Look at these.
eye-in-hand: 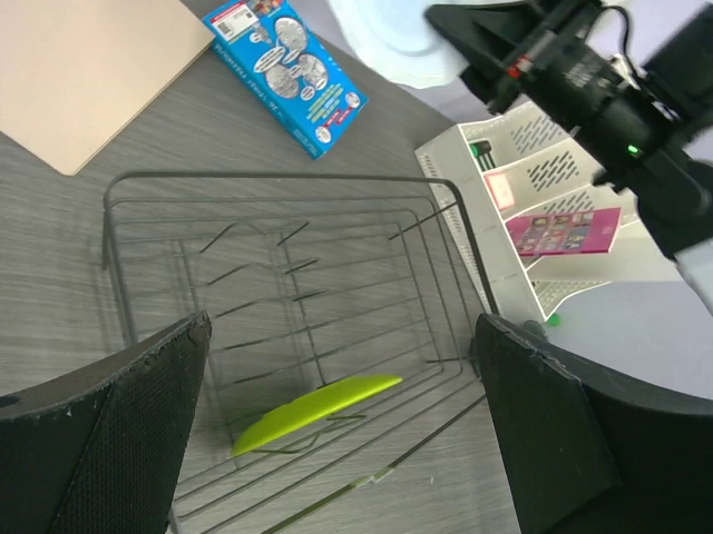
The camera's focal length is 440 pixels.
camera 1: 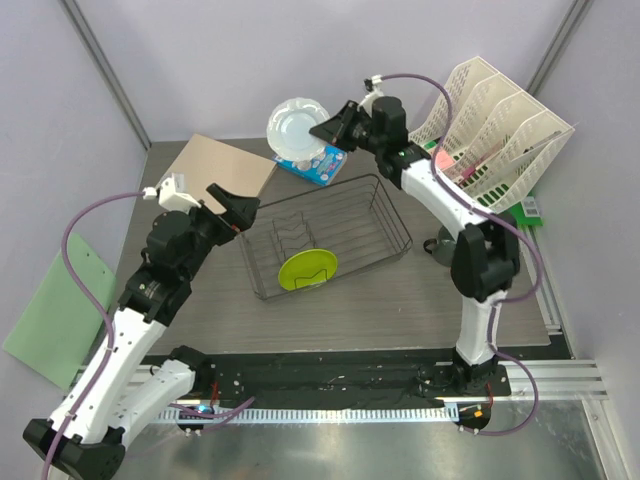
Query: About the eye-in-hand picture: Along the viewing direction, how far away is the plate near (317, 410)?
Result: approximately 297 mm
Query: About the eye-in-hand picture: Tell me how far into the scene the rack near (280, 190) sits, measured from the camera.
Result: approximately 504 mm
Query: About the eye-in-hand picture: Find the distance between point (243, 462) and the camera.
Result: approximately 387 mm
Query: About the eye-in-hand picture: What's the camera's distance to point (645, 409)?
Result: approximately 68 mm
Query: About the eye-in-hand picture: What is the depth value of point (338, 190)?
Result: approximately 566 mm
